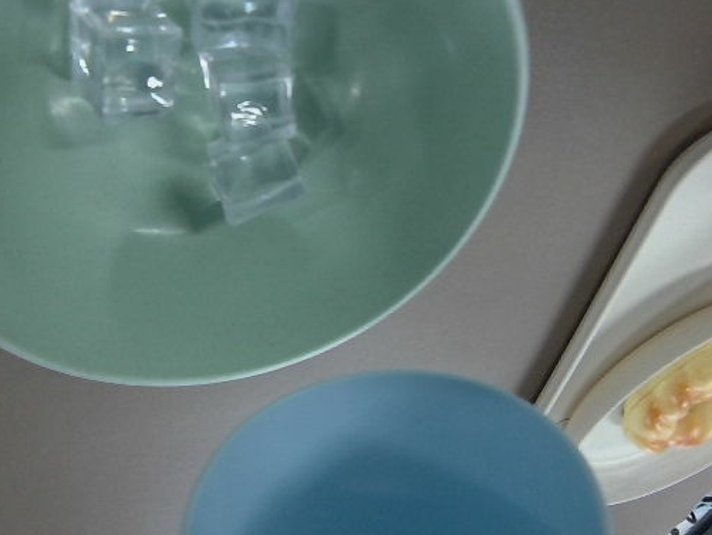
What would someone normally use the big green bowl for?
It is normally used for holding or serving food.
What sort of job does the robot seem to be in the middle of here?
Handling clear cubes and tableware
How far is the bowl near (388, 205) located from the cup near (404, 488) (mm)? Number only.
96
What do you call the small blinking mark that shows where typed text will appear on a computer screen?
The cursor
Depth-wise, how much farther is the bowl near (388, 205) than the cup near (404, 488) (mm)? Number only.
60
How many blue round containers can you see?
There is one blue round container.
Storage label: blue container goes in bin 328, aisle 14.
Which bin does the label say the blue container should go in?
Bin 328
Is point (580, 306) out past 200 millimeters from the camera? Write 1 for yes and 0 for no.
1
